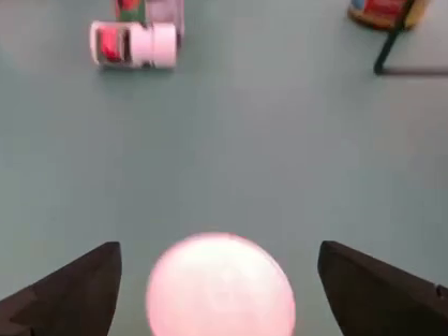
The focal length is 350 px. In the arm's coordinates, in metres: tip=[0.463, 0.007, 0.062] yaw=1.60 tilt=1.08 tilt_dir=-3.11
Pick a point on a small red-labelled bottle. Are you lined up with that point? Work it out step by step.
Small red-labelled bottle: at (133, 43)
Where the gripper would land if lowered straight down: (218, 255)
Offset right in the image ≈ -0.052 m
Offset up in the image ≈ 0.210 m
Image right, in the arm's axes = (cos(yaw), sin(yaw)) = (cos(1.60), sin(1.60)) = (-0.029, 1.000)
Image up, in the arm's axes = (-sin(yaw), cos(yaw)) = (-1.000, -0.029)
Move = offset right * image right + offset up * image up = -0.052 * (-0.029, 1.000) + 0.210 * (-1.000, -0.029) = (-0.208, -0.058) m
Goal = tip + move = (0.463, 0.007) + (-0.208, -0.058) = (0.255, -0.051) m
Distance to move = sqrt((-0.208)^2 + (-0.058)^2) = 0.216 m
Lined up (within 0.02 m)? 0.216 >= 0.02, so no
